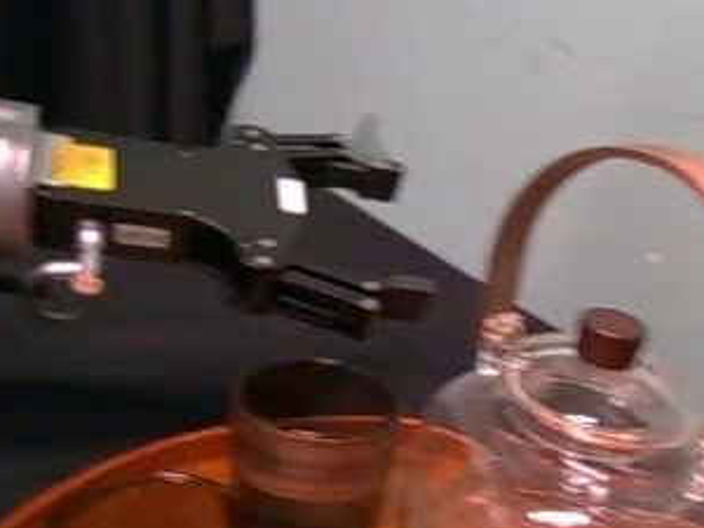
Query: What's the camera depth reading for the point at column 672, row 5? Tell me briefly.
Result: Estimated at 56.8 cm.
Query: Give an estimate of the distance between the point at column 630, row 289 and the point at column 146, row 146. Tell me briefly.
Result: Close to 34.8 cm.
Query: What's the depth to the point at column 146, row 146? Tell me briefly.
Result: Approximately 39.7 cm.
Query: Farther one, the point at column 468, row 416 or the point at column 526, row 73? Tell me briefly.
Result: Probably the point at column 526, row 73.
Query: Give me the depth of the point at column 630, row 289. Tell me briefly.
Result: Looks like 61.1 cm.
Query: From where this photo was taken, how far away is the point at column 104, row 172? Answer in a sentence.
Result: It's 38.0 cm away.
